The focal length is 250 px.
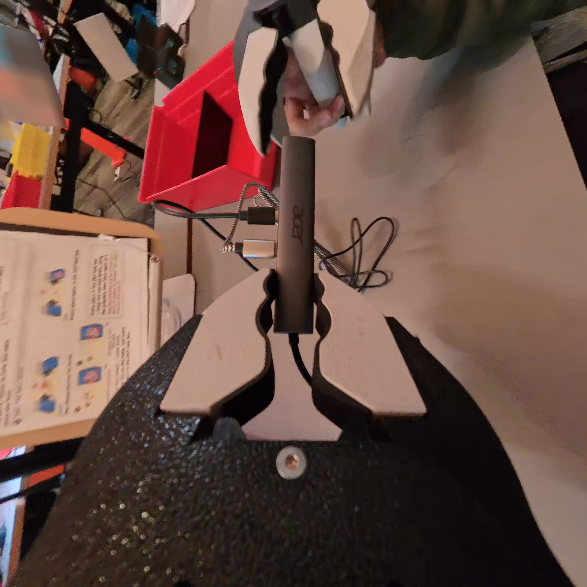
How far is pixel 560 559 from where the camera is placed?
19.4cm

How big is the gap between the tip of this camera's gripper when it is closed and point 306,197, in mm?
46

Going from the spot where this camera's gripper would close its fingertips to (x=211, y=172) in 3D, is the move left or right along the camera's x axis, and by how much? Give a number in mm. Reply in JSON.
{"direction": "left", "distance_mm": 121}

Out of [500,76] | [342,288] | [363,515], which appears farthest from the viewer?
[500,76]

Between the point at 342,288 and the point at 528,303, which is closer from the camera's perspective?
the point at 342,288

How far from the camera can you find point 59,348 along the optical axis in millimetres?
356

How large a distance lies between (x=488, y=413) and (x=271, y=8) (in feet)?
1.225

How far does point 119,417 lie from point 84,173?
5.174 meters

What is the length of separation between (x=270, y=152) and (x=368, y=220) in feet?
0.675

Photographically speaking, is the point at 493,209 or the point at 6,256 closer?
the point at 493,209

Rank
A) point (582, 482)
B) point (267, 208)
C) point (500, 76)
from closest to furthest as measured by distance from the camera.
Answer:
point (267, 208)
point (582, 482)
point (500, 76)

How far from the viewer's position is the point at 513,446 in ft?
0.714

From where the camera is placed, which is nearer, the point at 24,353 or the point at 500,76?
the point at 500,76

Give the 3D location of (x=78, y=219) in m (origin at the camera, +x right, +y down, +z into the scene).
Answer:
(-0.357, -0.122, 0.409)

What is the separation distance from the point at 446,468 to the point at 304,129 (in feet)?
0.885

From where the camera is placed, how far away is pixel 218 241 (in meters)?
0.504

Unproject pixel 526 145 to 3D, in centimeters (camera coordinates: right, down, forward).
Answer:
(22.7, -14.5, 24.0)

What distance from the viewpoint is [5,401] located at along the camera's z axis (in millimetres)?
321

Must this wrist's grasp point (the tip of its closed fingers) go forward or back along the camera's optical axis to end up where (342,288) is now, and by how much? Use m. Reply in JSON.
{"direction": "back", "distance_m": 0.034}

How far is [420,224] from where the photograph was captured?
0.287 metres

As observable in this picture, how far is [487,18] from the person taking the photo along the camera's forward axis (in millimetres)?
218

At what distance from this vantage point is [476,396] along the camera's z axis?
23.7 centimetres

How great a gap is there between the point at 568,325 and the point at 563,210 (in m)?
0.101

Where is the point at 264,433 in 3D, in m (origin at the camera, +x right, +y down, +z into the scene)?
(-0.045, 0.214, 0.376)

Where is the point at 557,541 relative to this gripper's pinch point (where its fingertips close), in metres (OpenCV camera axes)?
(0.211, 0.209, 0.053)

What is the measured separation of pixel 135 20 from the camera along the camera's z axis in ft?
7.960

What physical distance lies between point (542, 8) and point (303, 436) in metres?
0.506
